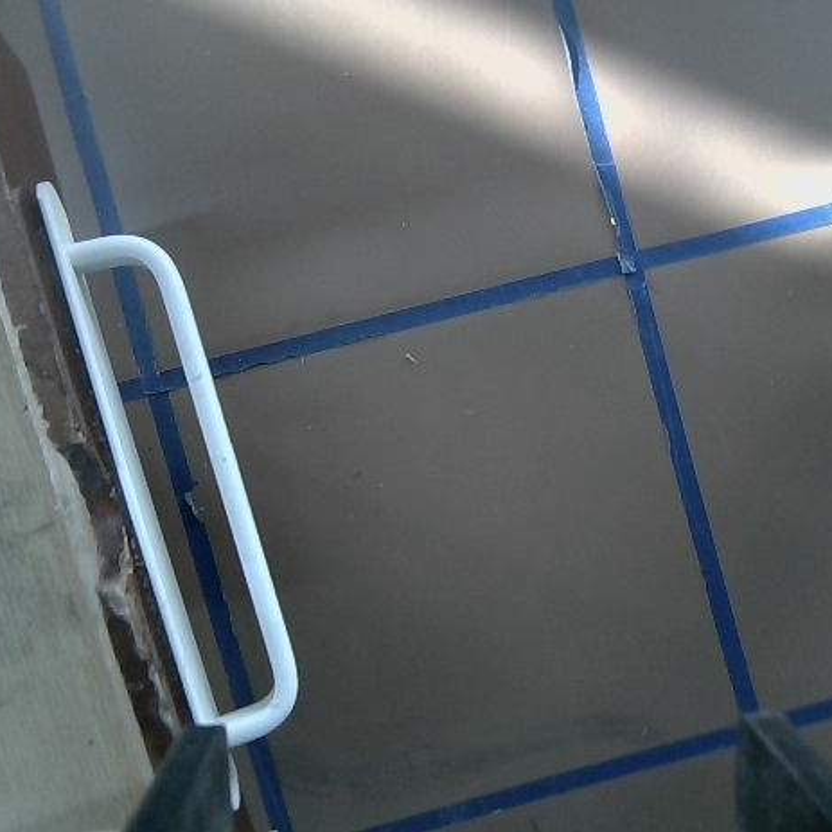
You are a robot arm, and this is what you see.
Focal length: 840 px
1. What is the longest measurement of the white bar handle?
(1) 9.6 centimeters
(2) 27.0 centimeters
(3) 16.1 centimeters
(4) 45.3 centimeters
(3)
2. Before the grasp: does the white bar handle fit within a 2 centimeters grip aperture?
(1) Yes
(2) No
(2)
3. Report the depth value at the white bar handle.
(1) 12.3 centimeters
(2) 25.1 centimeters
(2)
